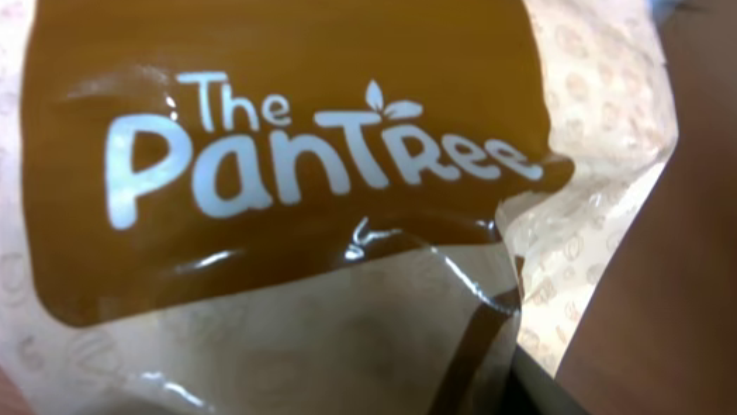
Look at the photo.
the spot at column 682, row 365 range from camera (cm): 60.0
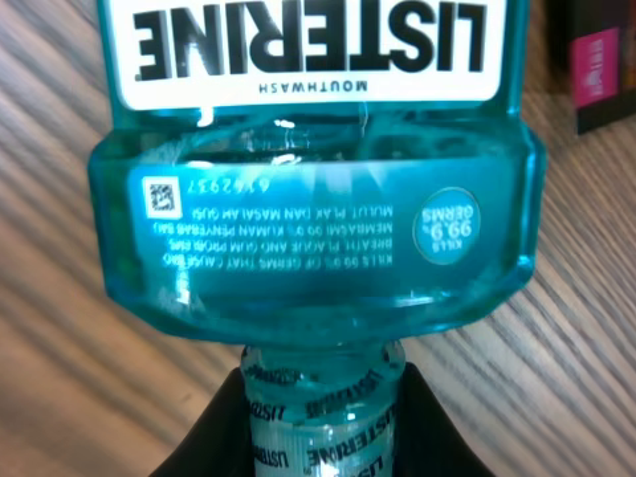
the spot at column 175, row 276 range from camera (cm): 6.1
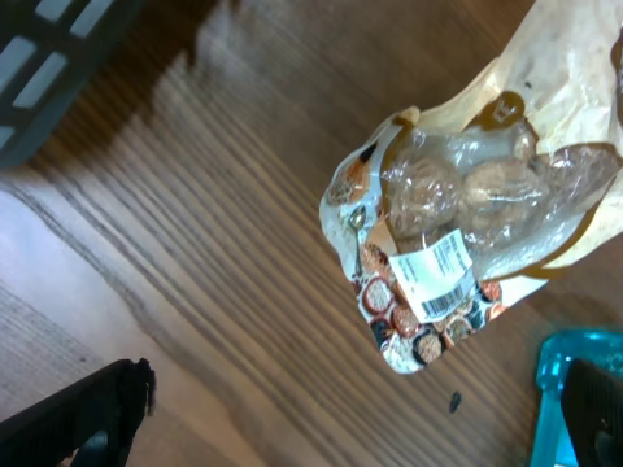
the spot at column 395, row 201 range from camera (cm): 19.5
